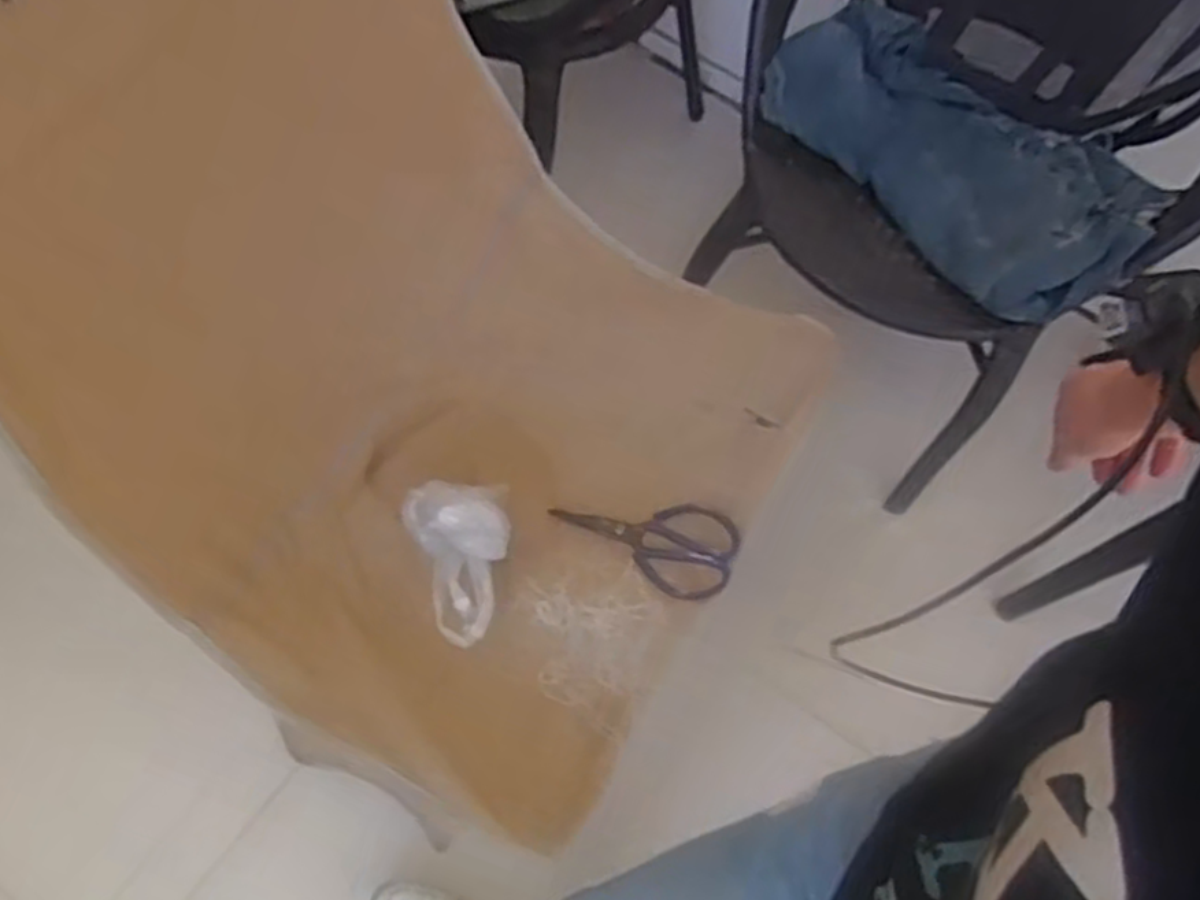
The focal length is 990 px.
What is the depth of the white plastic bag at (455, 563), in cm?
96.5
